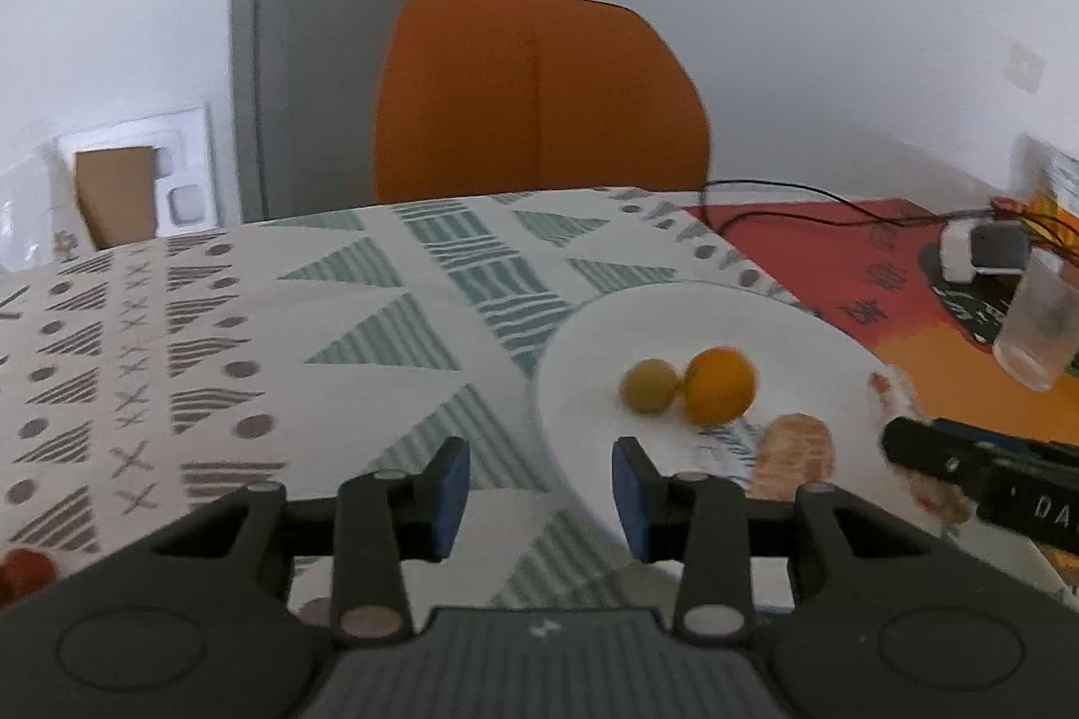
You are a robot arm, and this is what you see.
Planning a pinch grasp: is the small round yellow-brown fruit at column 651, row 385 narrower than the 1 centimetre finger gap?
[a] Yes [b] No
[b] No
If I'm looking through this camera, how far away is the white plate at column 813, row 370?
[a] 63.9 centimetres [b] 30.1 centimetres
[b] 30.1 centimetres
